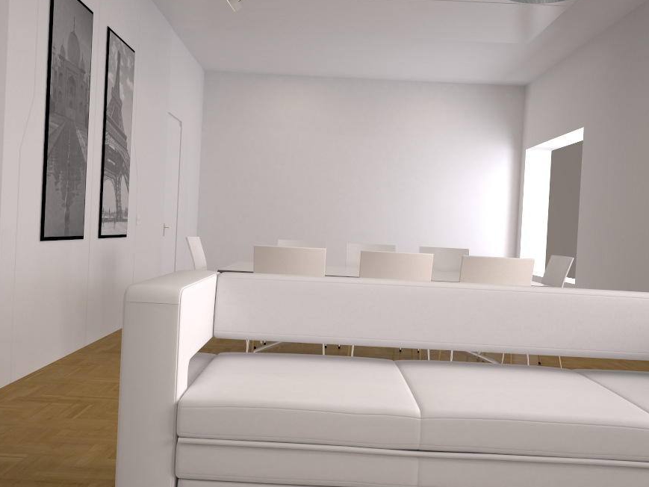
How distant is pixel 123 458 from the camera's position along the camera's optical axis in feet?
6.71

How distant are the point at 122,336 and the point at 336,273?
3.07 meters

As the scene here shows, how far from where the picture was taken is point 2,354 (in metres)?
3.97

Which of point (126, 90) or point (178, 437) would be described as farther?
point (126, 90)

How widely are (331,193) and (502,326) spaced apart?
26.8ft

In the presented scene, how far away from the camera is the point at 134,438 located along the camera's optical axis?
2041mm

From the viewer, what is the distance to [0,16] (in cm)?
382

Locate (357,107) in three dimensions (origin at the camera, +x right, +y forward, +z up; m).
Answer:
(0.53, 10.70, 2.19)

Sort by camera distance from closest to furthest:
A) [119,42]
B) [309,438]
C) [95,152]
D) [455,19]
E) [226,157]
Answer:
1. [309,438]
2. [95,152]
3. [119,42]
4. [455,19]
5. [226,157]

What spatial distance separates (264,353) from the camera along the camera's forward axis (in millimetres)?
2782

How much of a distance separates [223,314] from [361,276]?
1845 millimetres

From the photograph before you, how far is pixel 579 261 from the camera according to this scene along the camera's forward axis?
8.11 m

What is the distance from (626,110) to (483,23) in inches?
69.5

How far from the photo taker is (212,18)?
7318mm

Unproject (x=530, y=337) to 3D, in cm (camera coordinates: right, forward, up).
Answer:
(82, 265, -38)

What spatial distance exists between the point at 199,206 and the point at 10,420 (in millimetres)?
7531

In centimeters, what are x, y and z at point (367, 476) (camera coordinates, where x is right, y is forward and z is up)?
(13, 204, -71)

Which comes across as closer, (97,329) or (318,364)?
(318,364)

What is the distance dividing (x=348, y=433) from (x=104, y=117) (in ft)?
14.1

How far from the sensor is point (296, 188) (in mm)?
10726

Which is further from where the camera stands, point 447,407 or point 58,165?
point 58,165

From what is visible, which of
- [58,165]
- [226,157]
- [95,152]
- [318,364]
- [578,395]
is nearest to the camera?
[578,395]

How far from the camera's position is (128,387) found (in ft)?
6.69
